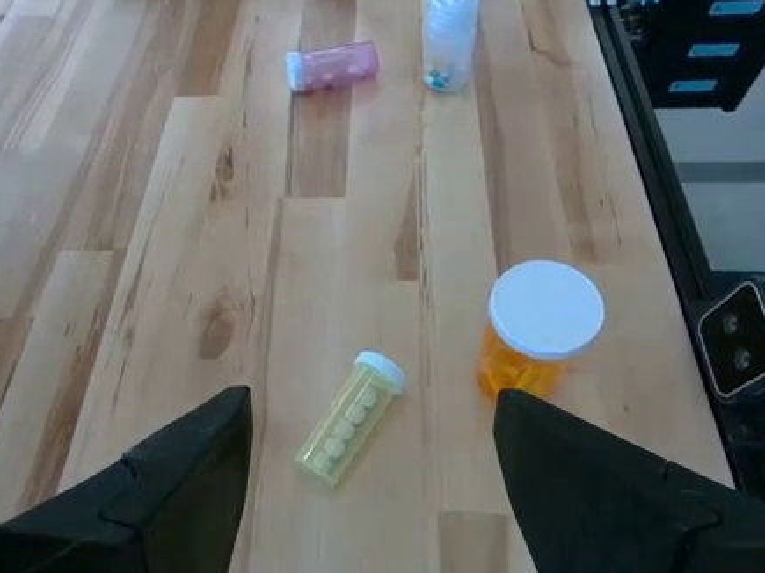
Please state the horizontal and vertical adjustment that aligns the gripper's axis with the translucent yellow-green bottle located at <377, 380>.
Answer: right 1.2 cm, down 7.5 cm
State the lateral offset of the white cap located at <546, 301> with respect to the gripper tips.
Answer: right 7.7 cm
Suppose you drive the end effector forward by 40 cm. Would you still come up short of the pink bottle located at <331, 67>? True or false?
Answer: false
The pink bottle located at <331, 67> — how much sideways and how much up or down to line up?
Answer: left 1.2 cm, up 8.5 cm
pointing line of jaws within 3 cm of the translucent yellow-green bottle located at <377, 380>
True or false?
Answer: false
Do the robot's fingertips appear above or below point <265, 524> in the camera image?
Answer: above
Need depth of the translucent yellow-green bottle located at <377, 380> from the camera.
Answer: 29.2 cm
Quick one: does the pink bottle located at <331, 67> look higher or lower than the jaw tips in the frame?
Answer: higher
